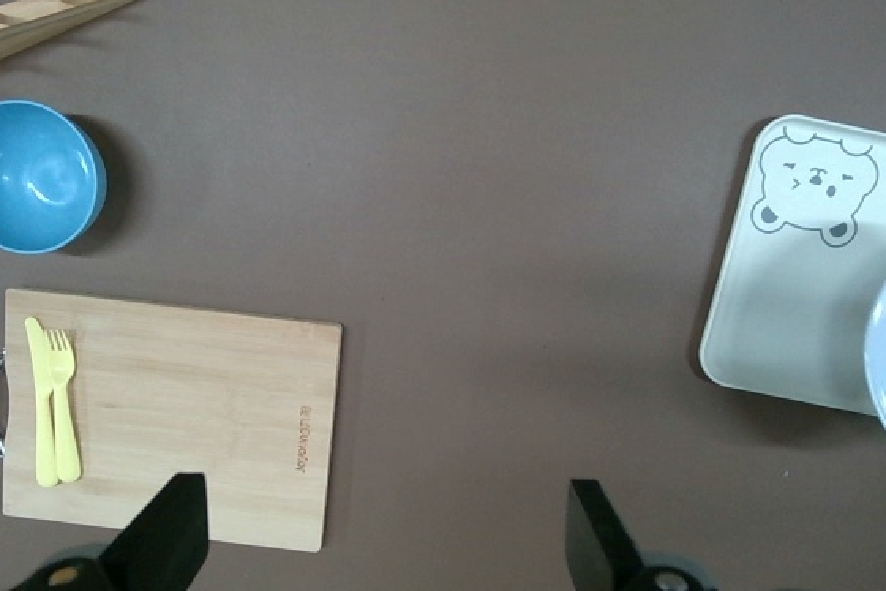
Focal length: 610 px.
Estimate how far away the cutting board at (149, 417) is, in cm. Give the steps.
True size ≈ 32.4 cm
Endpoints: (9, 402), (330, 438)
Size in pixels = sqrt((330 - 9)^2 + (438 - 402)^2) = 323 px
Distance from the camera = focal length * true size / size in pixels = 610 * 32.4 / 323 = 61.2 cm
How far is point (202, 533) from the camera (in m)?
0.148
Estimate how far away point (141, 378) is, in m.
0.603
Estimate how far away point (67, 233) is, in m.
0.570
